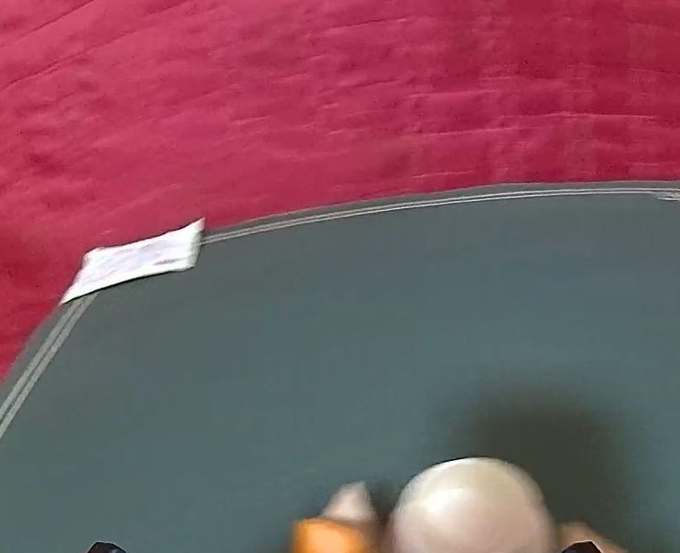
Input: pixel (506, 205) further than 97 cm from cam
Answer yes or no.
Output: No
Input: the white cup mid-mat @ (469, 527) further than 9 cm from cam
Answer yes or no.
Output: Yes
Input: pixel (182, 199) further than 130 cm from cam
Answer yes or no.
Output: No
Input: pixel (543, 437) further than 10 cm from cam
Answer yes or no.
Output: Yes
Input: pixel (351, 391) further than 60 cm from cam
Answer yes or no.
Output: No
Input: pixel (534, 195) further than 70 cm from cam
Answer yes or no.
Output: No
